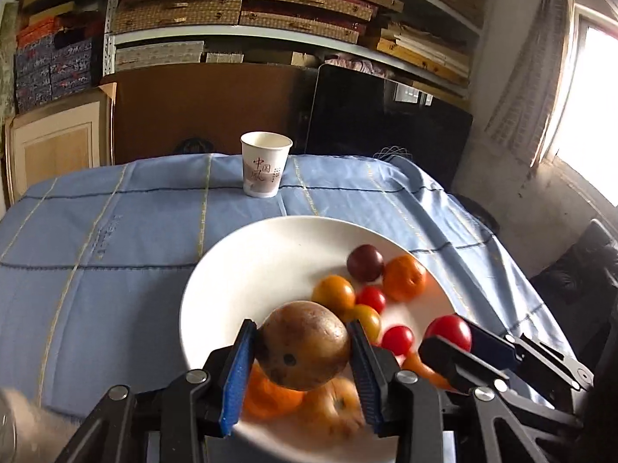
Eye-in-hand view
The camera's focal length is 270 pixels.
**Question:** With pixel columns counted from the left edge, is the centre column minus the tangerine near (404, 278)'s column positive or negative?
**Answer:** negative

**Question:** Hit the blue checked cloth near (88, 244) from its left side, as seen in the image: would it move toward the picture's middle?
**Answer:** yes

**Question:** If this image were rotated 180 degrees, on which side of the tangerine near (404, 278) would the paper cup be, left or right?
**Answer:** right

**Question:** Sorting the red tomato near (450, 331) and the paper cup by pixel x in ascending order, which comes first, the red tomato near (450, 331) or the paper cup?
**Answer:** the paper cup

